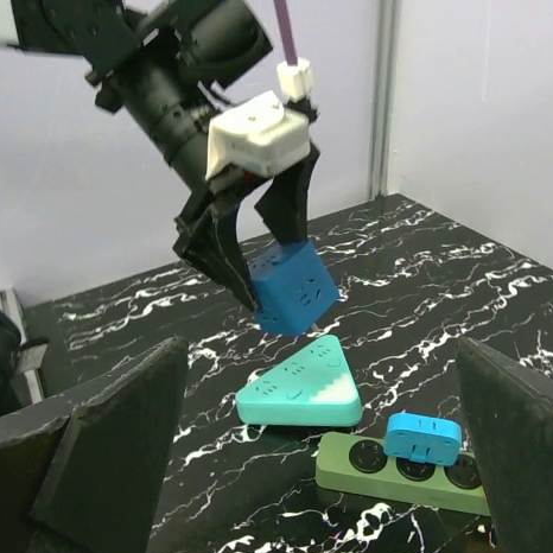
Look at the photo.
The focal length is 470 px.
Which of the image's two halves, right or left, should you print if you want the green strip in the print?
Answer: right
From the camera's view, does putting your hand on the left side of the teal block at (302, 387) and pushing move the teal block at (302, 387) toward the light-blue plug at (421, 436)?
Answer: yes
